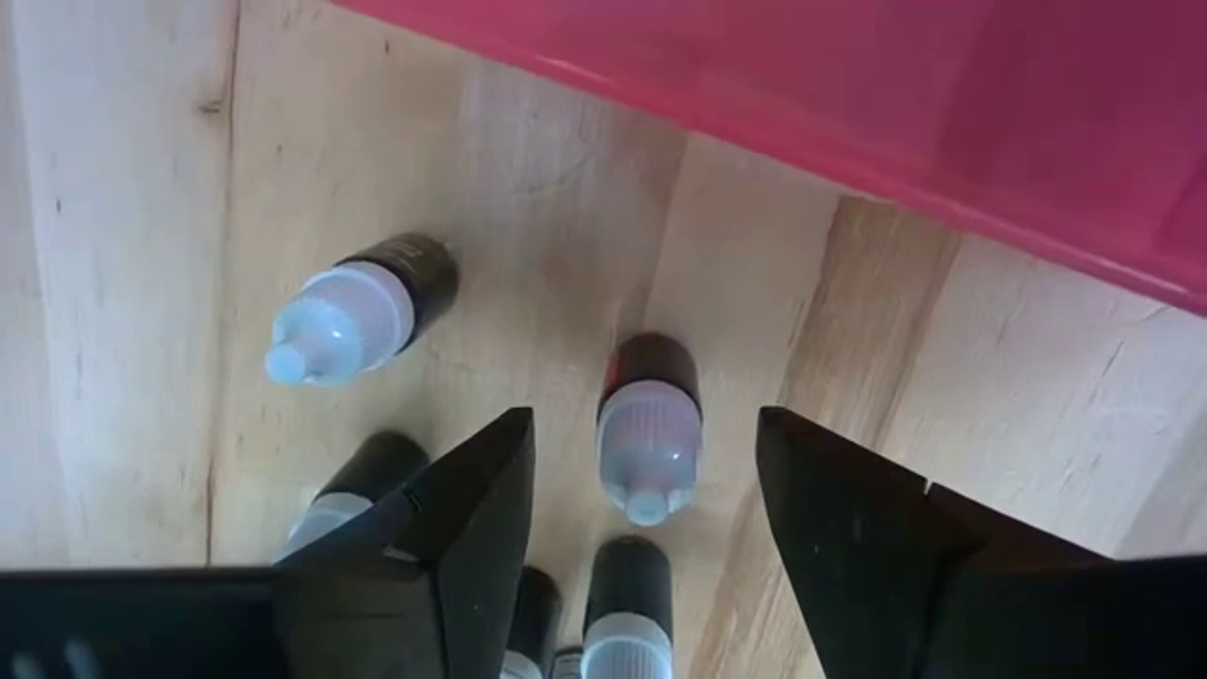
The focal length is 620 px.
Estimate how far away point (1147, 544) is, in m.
0.131
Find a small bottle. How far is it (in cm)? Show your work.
Pixel: (366, 304)
Opposite edges: (332, 268), (386, 361)
Span in the image = √((386 − 332)² + (361 − 268)²) = 108 px
True span ≈ 1.7 cm
Distance = focal length × true span ÷ span in the image = 620 × 1.7 ÷ 108 = 9.8 cm
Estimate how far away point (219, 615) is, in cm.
3.5
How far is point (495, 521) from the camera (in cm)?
7.6
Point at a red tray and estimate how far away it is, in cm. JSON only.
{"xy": [1004, 112], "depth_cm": 10.7}
